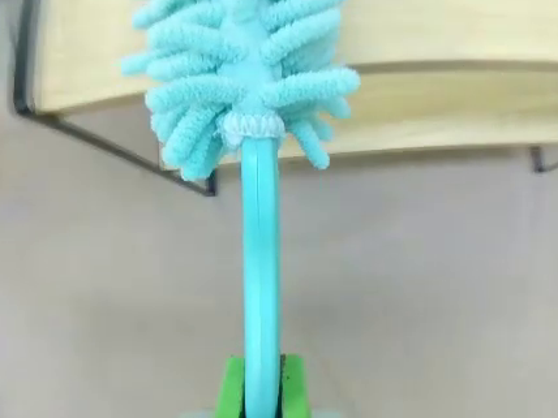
**Question:** Please report the distance between the lens and the teal duster at (241, 37). Use metres. Reply in plain English.
**Answer:** The teal duster at (241, 37) lies at roughly 0.122 metres from the camera.

**Question:** Can you tell me which is farther away, point (532, 108) or point (81, 197)? Reply in plain English.
**Answer:** Comparing how far point (532, 108) and point (81, 197) are from the camera, the farther is point (81, 197).

**Question:** Which has more distance from the camera: point (44, 0) or point (307, 116)? Reply in plain English.
**Answer:** Of the two, point (307, 116) and point (44, 0), the farther is point (44, 0).

**Question:** Point (141, 268): how much farther than point (373, 68), in metres? Reply in plain English.
**Answer:** Point (141, 268) is farther from the camera than point (373, 68) by 0.359 metres.

**Question:** From the camera's point of view, is point (68, 223) more than 0.4 metres away? True or false?
**Answer:** true

